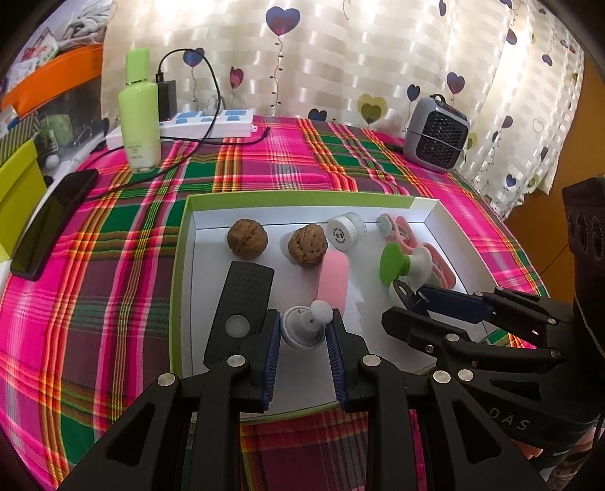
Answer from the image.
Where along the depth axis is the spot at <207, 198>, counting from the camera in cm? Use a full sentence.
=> Looking through the camera, the spot at <207, 198> is about 15.4 centimetres away.
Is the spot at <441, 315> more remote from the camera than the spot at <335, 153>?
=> No.
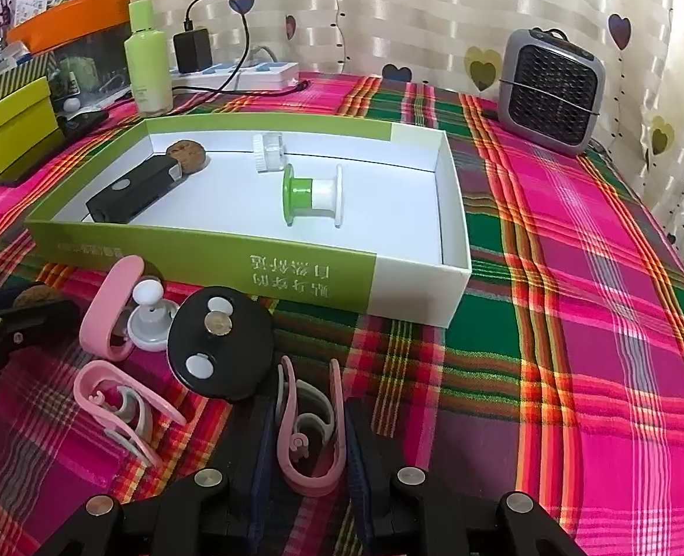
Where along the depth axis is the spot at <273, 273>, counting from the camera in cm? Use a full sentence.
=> Looking through the camera, the spot at <273, 273> is about 14.6 centimetres away.
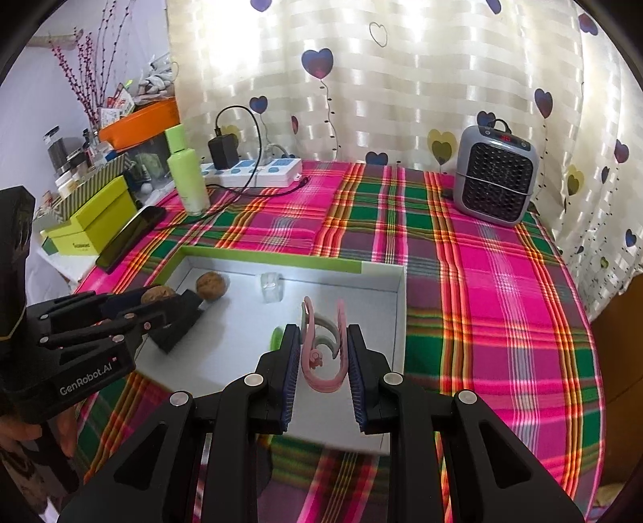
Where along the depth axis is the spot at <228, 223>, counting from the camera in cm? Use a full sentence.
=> Looking through the camera, the spot at <228, 223> is about 33.0 centimetres away.
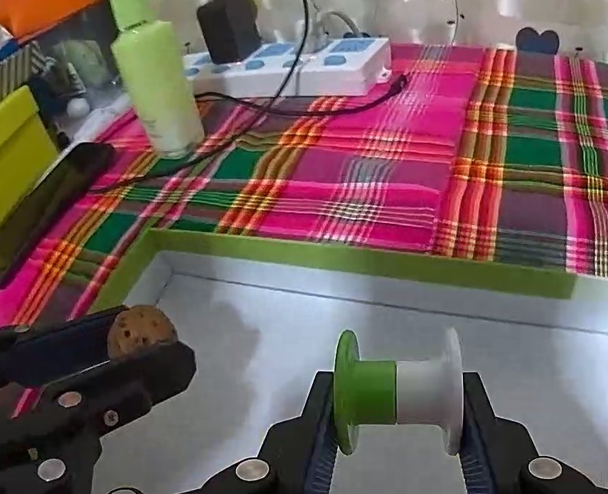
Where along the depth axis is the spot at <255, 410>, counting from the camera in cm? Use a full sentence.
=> Looking through the camera, the spot at <255, 410> is about 17.0 centimetres away.
